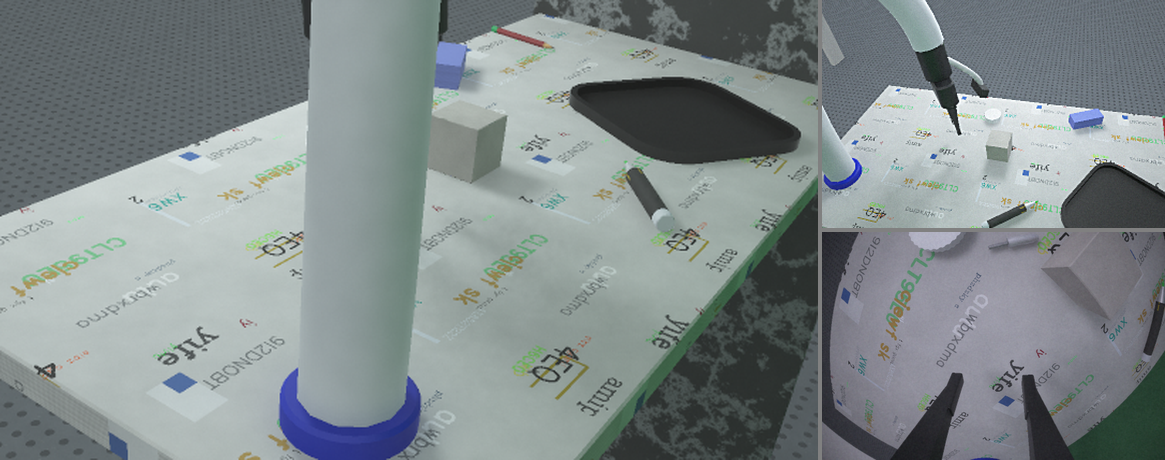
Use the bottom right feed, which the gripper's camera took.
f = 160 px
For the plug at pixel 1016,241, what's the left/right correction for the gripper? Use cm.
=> The side offset from the fingertips to the plug at pixel 1016,241 works out to 1.9 centimeters right.
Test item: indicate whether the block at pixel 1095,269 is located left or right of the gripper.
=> With the gripper as reference, the block at pixel 1095,269 sits to the right.
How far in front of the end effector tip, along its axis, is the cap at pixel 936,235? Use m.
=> Looking down the gripper's axis, the fingertips are behind the cap at pixel 936,235 by 0.038 meters.
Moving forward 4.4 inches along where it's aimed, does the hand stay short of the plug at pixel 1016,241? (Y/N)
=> N
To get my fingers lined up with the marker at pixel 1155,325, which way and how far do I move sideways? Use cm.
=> The arm's lateral step to align the jaws with the marker at pixel 1155,325 is 24.8 centimeters right.
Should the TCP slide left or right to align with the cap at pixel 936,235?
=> The cap at pixel 936,235 is positioned to the gripper's left.
